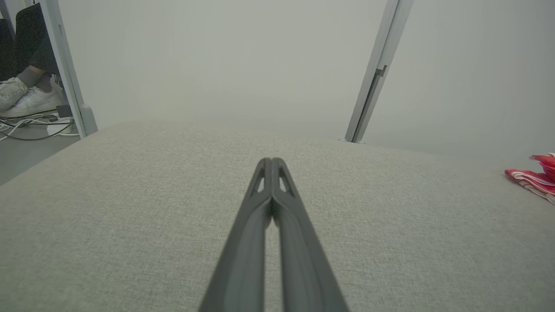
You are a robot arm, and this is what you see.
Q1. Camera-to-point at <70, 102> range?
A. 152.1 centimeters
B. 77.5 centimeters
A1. B

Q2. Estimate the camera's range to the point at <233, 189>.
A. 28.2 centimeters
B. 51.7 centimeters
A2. A

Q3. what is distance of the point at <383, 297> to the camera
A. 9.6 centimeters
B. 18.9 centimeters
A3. B

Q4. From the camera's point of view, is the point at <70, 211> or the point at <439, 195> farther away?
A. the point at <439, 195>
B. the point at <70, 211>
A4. A

